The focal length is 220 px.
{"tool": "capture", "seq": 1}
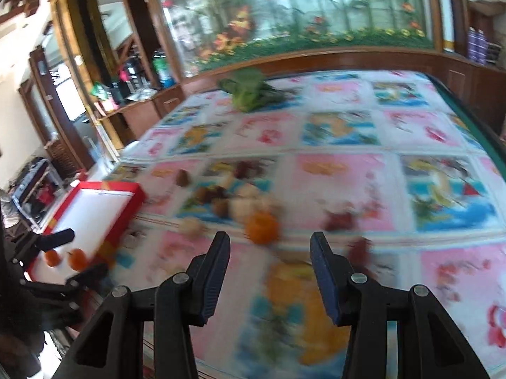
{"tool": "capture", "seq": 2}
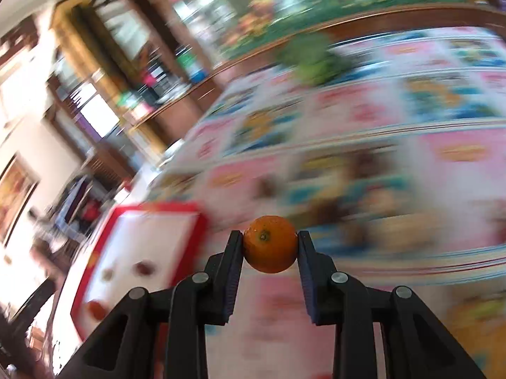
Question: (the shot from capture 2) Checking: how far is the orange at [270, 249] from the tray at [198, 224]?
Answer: Around 152 millimeters.

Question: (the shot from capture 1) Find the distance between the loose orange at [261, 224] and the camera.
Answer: It's about 194 millimeters away.

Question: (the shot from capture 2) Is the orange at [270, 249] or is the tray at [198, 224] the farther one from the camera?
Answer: The tray.

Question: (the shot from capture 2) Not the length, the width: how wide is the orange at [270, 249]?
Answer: Somewhere near 28 millimeters.

